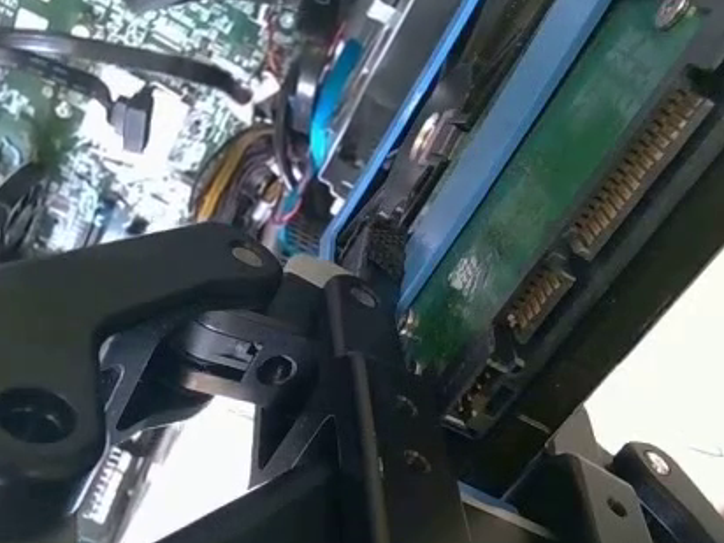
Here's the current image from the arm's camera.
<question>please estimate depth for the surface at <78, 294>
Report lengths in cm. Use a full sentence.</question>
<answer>The distance between the lens and the surface at <78, 294> is 8.3 cm.</answer>
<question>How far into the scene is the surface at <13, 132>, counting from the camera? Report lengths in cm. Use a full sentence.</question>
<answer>From the lens, the surface at <13, 132> is about 38.2 cm away.</answer>
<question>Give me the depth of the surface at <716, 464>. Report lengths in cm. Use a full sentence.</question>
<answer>The surface at <716, 464> lies at roughly 69.4 cm from the camera.</answer>
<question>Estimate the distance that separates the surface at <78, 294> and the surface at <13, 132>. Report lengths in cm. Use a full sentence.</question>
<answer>The actual distance between the surface at <78, 294> and the surface at <13, 132> is close to 34.3 cm.</answer>
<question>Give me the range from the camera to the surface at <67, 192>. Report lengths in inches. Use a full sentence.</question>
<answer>The estimated depth of the surface at <67, 192> from the camera is 15.7 in.</answer>
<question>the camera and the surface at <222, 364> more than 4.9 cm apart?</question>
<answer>yes</answer>
